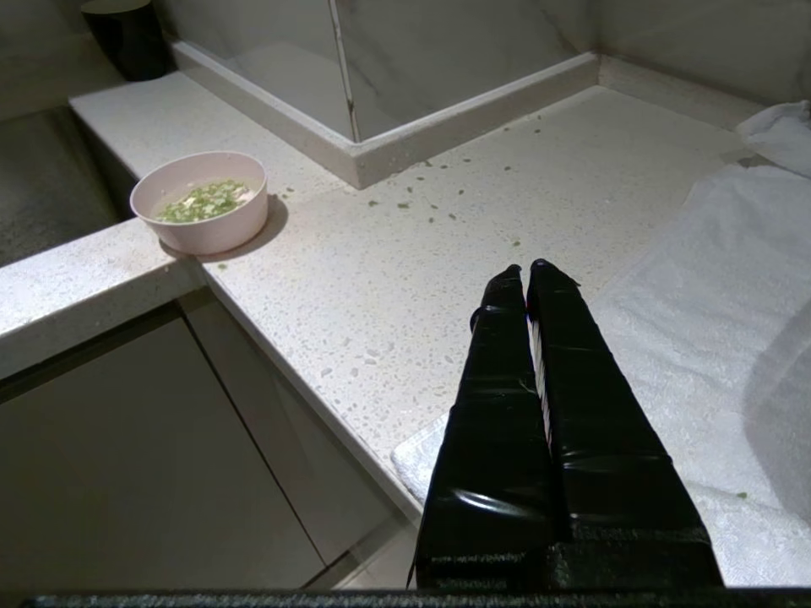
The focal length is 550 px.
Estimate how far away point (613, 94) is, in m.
0.752
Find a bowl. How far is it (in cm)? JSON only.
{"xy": [214, 235], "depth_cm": 48.6}
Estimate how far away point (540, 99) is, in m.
0.717
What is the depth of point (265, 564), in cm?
86.0
